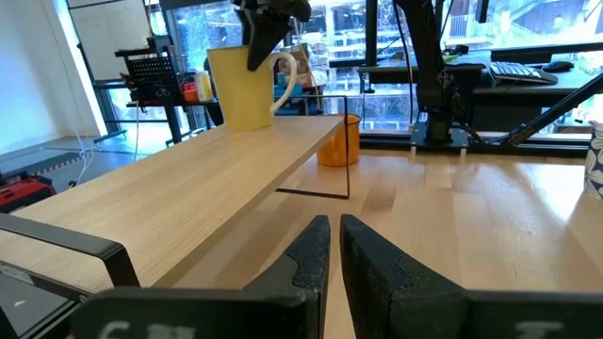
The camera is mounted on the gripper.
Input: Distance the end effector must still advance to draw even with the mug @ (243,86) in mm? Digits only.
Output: 357
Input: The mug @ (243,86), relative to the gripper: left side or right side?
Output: left
